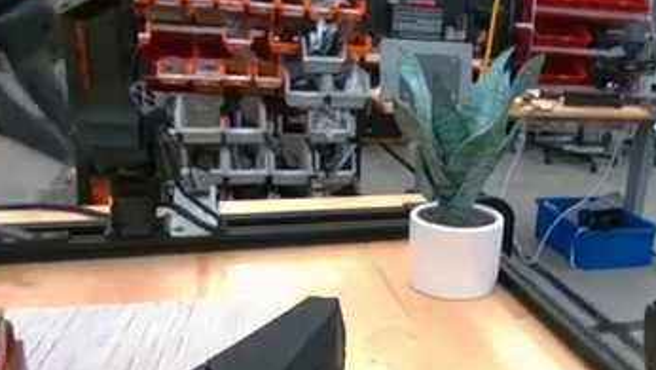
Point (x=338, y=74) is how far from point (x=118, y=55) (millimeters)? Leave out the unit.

2005

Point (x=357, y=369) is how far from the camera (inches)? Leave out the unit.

19

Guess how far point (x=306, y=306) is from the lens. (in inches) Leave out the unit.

4

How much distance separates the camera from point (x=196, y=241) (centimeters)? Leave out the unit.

72

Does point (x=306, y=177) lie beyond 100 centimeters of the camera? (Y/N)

Y

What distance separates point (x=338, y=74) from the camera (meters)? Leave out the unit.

2.59

